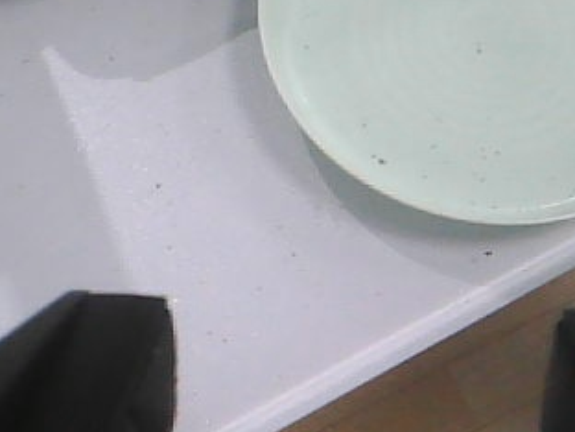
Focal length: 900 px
Question: I'd like to know the distance between point (301, 106) and point (553, 115). In metres, please. Format: JSON
Answer: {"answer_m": 0.099}

Question: Quick sanity check: point (67, 240) more than 0.8 metres out from the camera? Format: JSON
Answer: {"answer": false}

Question: For this image, is point (172, 266) less than 0.74 metres away from the camera? Format: JSON
Answer: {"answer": true}

Question: Checking: how far is point (312, 246) from my camera right now? In metres, please. Format: JSON
Answer: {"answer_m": 0.338}

Question: Point (336, 117): less than 0.7 metres from camera? Format: JSON
Answer: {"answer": true}

Question: Report the depth value at point (542, 198). In metres, please. Format: JSON
Answer: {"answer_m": 0.335}

Question: Range to point (301, 106)? In metres, please. Format: JSON
Answer: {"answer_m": 0.349}

